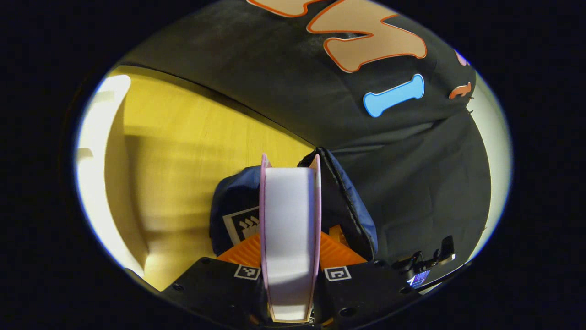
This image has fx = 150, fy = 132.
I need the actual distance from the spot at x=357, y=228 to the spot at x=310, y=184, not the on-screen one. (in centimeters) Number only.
7.2
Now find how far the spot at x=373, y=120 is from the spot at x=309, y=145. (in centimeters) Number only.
34.2
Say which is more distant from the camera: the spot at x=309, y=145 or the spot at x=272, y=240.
spot at x=309, y=145
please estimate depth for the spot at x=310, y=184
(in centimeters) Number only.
10.1
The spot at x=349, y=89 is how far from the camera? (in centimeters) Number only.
32.6
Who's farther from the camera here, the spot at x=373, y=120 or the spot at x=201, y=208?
spot at x=373, y=120
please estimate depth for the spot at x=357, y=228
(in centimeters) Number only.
11.6
